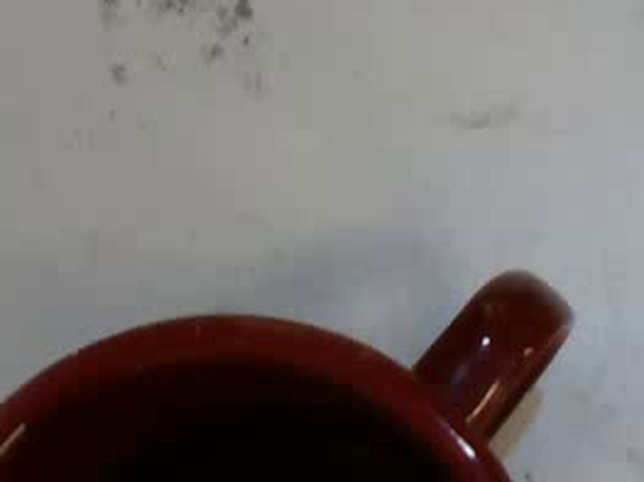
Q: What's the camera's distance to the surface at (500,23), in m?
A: 0.322
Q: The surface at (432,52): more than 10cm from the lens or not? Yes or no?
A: yes
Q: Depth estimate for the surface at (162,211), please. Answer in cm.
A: 32.3
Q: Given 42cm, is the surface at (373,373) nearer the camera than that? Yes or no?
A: yes
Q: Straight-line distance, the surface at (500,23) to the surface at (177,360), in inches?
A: 5.3
